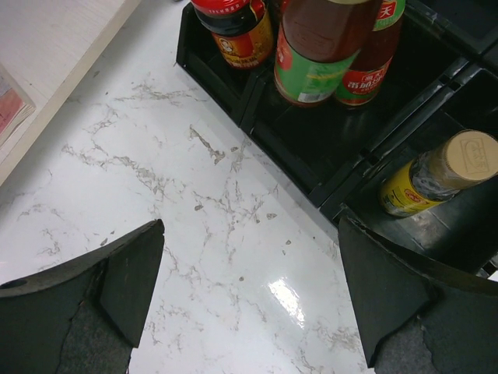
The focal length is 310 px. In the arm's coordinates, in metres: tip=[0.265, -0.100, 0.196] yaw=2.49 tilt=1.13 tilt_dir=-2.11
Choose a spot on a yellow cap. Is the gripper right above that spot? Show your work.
Yellow cap: at (471, 152)
Where the gripper would land: (293, 245)
Error right in the picture ≈ 0.115 m
Error up in the picture ≈ 0.039 m
Picture right, in the arm's axes = (cos(yaw), sin(yaw)) = (cos(2.49), sin(2.49)) = (-0.795, 0.606)
Picture up, in the arm's axes = (-sin(yaw), cos(yaw)) = (-0.606, -0.795)
Move = error right × picture right + error up × picture up = 0.115 × (-0.795, 0.606) + 0.039 × (-0.606, -0.795) = (-0.115, 0.039) m
New position = tip + move = (0.265, -0.100) + (-0.115, 0.039) = (0.150, -0.061) m
Distance to move = √((-0.115)² + 0.039²) = 0.121 m
Lined up (within 0.02 m)? 0.121 ≥ 0.02, so no
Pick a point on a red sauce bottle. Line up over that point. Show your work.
Red sauce bottle: at (324, 33)
Where the gripper would land: (293, 245)
Error right in the picture ≈ 0.042 m
Error up in the picture ≈ 0.094 m
Picture right, in the arm's axes = (cos(yaw), sin(yaw)) = (cos(2.49), sin(2.49)) = (-0.795, 0.606)
Picture up, in the arm's axes = (-sin(yaw), cos(yaw)) = (-0.606, -0.795)
Move = error right × picture right + error up × picture up = 0.042 × (-0.795, 0.606) + 0.094 × (-0.606, -0.795) = (-0.090, -0.049) m
New position = tip + move = (0.265, -0.100) + (-0.090, -0.049) = (0.175, -0.149) m
Distance to move = √((-0.090)² + (-0.049)²) = 0.102 m
Lined up before moving (within 0.02 m)? 0.102 ≥ 0.02, so no
